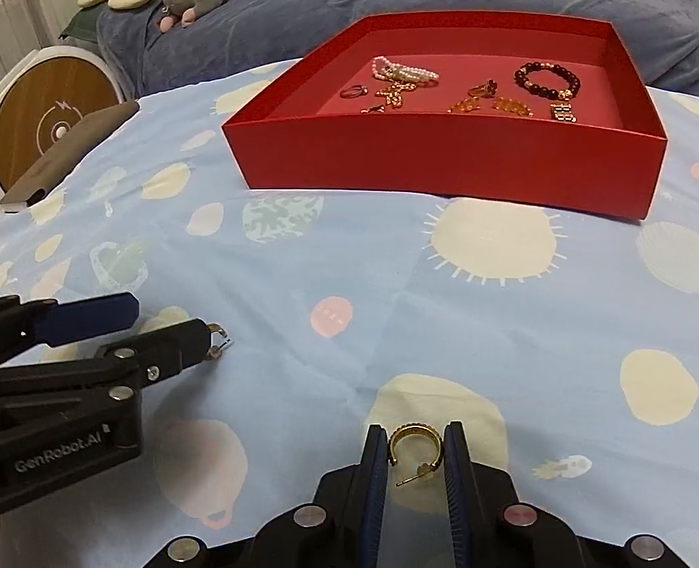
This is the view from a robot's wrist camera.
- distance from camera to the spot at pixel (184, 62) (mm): 960
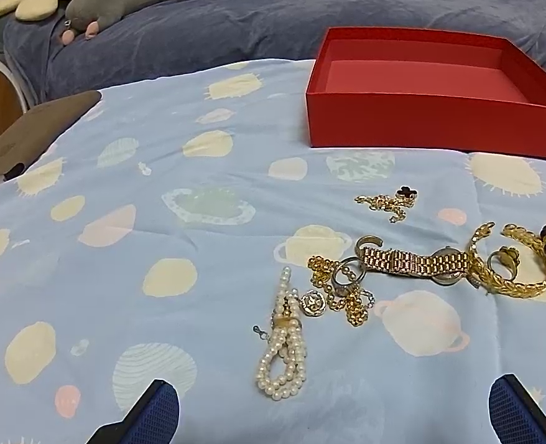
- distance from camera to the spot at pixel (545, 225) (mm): 217
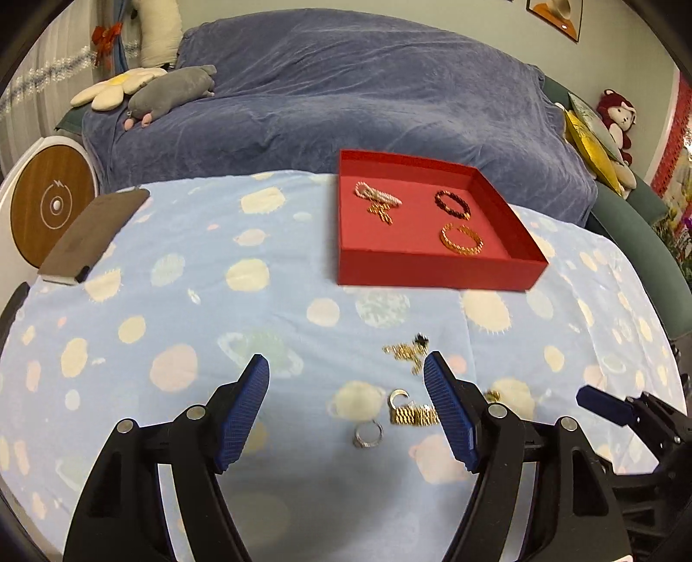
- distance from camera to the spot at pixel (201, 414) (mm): 70
